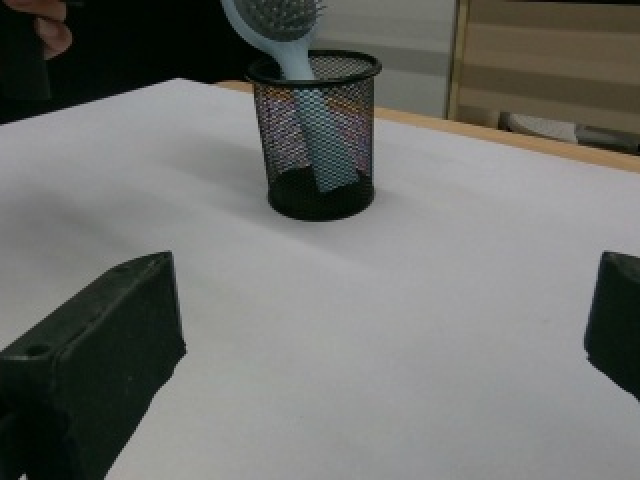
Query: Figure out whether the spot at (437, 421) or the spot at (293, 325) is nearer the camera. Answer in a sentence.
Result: Of the spot at (293, 325) and the spot at (437, 421), nearest the camera position is the spot at (437, 421).
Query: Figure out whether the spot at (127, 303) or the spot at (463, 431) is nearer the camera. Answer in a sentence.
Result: Of the spot at (463, 431) and the spot at (127, 303), nearest the camera position is the spot at (127, 303).
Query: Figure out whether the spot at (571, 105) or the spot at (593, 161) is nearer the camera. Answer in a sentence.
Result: Of the spot at (593, 161) and the spot at (571, 105), nearest the camera position is the spot at (593, 161).
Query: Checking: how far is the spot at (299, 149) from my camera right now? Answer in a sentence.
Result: The distance from the camera to the spot at (299, 149) is 28.4 centimetres.
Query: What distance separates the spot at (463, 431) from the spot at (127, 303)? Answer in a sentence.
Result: Between the spot at (463, 431) and the spot at (127, 303), the distance is 14.9 centimetres.
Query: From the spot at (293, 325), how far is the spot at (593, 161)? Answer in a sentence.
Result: A string stretched from the spot at (293, 325) to the spot at (593, 161) would measure 36.2 centimetres.
